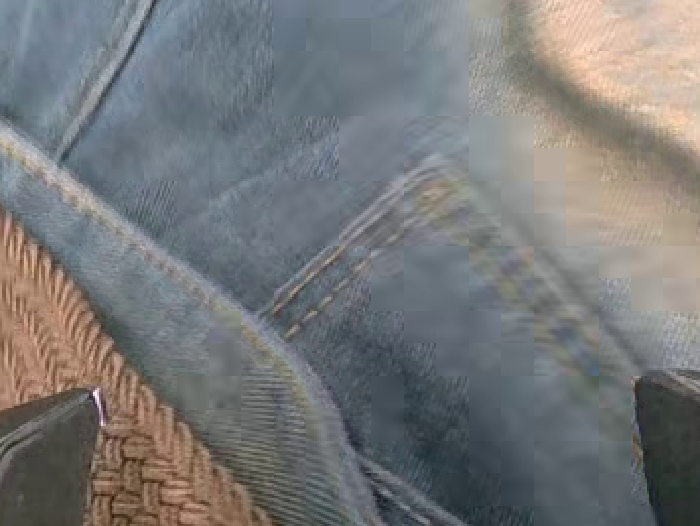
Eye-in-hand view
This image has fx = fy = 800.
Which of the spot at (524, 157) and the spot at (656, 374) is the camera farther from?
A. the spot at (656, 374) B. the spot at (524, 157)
B
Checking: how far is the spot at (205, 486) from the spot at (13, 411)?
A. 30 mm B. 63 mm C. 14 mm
A
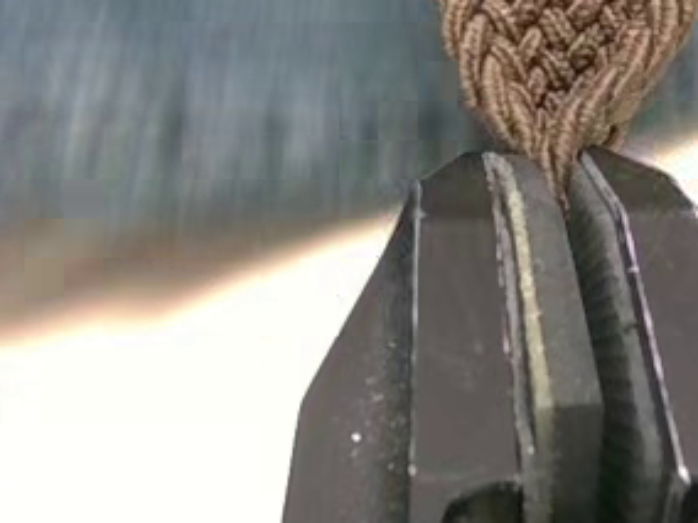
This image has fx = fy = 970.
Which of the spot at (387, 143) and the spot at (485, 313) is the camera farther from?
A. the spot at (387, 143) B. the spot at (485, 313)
A
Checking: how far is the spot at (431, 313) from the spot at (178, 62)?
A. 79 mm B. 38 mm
A
